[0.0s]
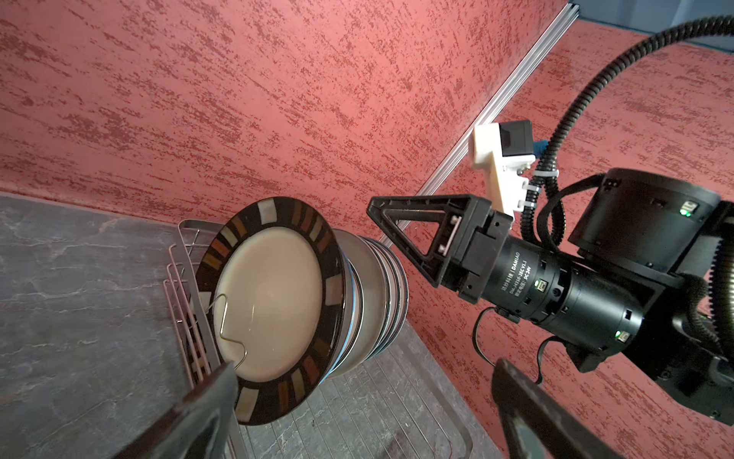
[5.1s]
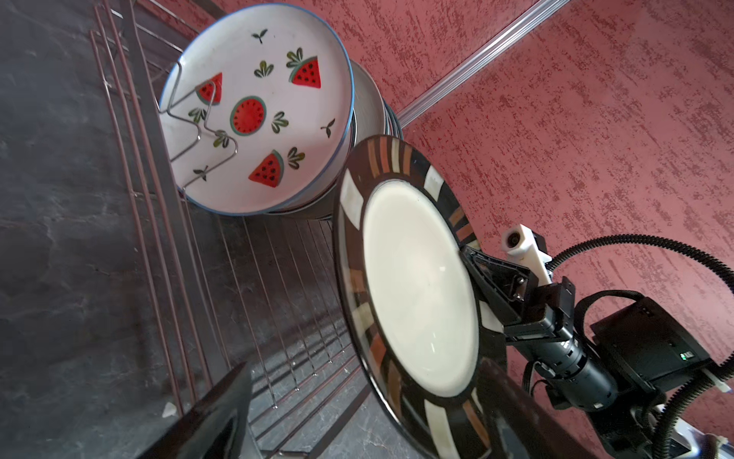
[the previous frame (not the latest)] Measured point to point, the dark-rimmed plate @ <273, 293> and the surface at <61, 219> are 0.315 meters apart.
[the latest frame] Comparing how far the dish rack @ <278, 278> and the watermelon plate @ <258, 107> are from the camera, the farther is the dish rack.
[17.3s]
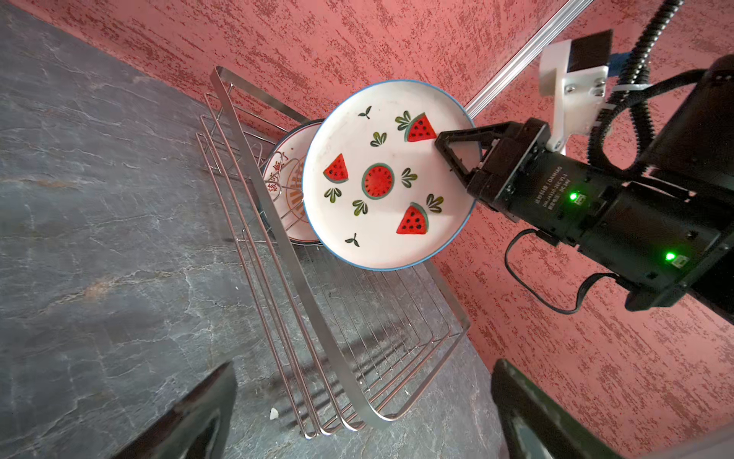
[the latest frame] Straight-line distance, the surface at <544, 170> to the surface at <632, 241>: 0.069 meters.
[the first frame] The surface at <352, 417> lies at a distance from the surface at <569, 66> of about 0.983 meters.
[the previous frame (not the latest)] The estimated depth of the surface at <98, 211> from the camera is 0.208 meters.
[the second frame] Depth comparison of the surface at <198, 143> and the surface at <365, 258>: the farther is the surface at <198, 143>.
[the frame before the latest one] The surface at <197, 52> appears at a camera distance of 0.276 meters.
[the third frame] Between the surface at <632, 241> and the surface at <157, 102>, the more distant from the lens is the surface at <157, 102>.
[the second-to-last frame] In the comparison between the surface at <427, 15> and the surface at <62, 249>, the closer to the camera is the surface at <62, 249>.
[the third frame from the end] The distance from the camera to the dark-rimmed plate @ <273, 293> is 0.295 meters.
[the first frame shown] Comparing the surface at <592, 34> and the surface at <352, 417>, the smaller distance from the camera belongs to the surface at <352, 417>.
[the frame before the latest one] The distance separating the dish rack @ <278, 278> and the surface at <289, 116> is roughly 0.185 meters.
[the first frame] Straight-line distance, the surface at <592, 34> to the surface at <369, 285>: 0.915 meters.
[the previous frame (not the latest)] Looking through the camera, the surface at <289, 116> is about 0.258 meters away.
